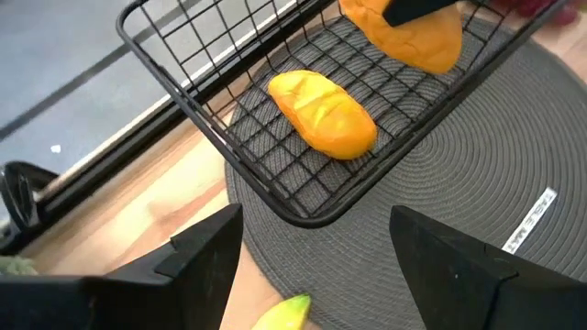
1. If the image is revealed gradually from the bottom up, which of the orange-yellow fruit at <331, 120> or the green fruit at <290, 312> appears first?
The green fruit
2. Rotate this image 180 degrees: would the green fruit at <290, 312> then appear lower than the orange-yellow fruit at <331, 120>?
No
